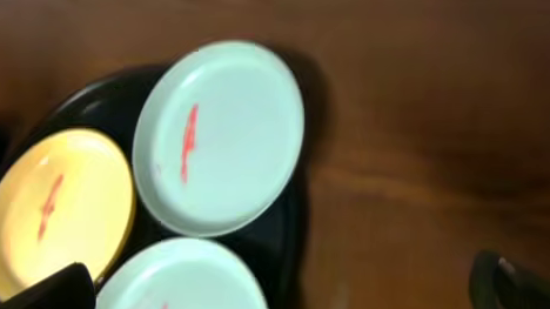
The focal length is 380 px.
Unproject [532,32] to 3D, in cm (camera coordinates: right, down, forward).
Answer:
(23.2, -11.0, 34.0)

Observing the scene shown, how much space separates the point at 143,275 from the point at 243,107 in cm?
18.1

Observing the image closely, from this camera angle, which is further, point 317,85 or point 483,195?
point 317,85

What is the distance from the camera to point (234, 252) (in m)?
0.34

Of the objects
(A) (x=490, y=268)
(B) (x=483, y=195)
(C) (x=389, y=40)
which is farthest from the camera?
(C) (x=389, y=40)

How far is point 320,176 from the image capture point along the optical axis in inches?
13.75

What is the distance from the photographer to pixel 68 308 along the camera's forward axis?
0.277 ft

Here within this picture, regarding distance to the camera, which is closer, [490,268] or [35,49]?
[490,268]

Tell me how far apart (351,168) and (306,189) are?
1.79 inches

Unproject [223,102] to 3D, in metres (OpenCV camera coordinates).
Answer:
(-0.051, -0.051, 0.379)

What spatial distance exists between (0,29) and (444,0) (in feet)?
2.07

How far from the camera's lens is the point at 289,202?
0.34 meters

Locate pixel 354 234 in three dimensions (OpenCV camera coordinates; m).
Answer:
(0.067, 0.067, 0.323)

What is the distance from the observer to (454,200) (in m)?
0.31

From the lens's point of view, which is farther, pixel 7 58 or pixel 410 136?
pixel 7 58

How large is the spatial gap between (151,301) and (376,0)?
0.37 m

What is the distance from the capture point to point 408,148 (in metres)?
0.34

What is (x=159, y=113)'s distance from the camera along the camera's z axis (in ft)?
1.29

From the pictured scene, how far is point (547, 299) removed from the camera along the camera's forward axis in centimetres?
7.0

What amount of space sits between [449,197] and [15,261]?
0.44 meters

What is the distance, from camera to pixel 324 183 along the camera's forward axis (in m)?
0.35

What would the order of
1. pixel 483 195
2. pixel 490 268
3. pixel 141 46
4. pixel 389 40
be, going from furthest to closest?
pixel 141 46, pixel 389 40, pixel 483 195, pixel 490 268

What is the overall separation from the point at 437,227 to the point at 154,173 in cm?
26.5
